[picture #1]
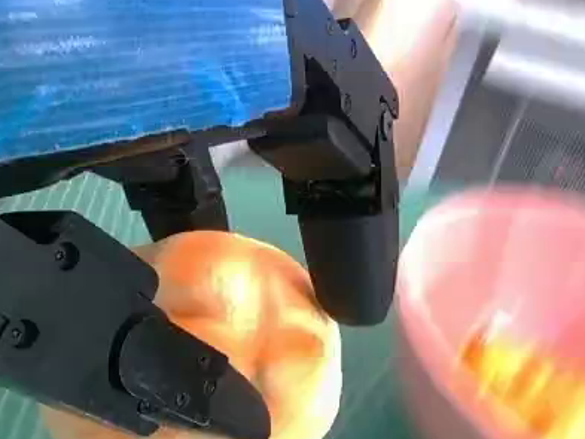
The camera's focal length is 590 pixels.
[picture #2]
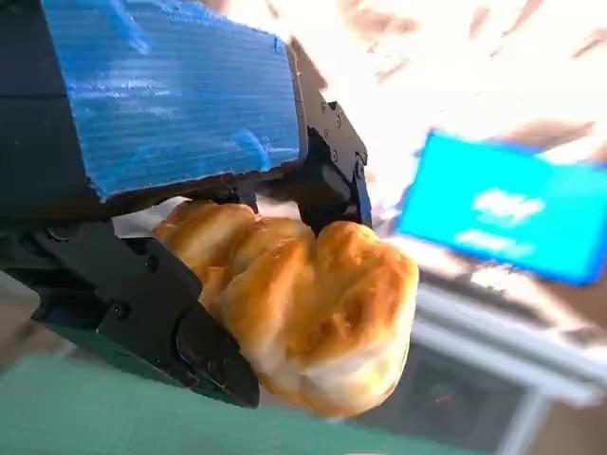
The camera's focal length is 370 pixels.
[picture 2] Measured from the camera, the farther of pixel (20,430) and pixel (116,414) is pixel (116,414).
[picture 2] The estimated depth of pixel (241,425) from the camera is 37.4cm.
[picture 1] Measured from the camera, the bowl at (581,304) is 33.4cm away.
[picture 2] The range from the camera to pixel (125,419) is 33.5cm.
